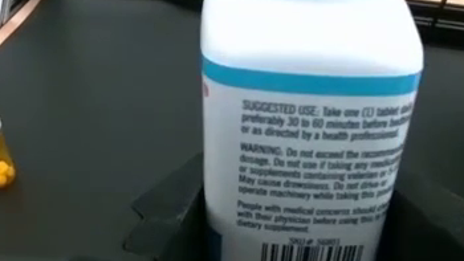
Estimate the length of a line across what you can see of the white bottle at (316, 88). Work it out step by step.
Actual size ≈ 3.6 cm
Edge pixels: (204, 83), (414, 94)
Size in pixels = √((414 − 204)² + (94 − 83)²) = 210 px
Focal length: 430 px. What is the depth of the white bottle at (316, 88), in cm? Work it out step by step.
Depth = focal length × actual size ÷ size in pixels = 430 × 3.6 ÷ 210 = 7.4 cm
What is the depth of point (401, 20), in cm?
7.2
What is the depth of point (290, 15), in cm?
7.0
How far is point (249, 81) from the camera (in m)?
0.072
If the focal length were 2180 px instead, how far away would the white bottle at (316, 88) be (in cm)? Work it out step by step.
Depth = focal length × actual size ÷ size in pixels = 2180 × 3.6 ÷ 210 = 37.4 cm
